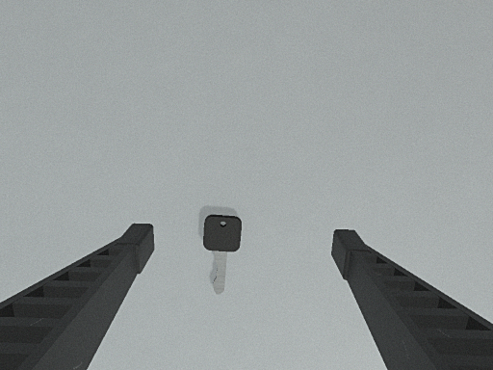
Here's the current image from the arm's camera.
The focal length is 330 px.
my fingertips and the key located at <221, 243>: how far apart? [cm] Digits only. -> 7.6
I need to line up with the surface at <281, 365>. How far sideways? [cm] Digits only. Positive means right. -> +2.8
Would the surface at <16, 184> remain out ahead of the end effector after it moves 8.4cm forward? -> No
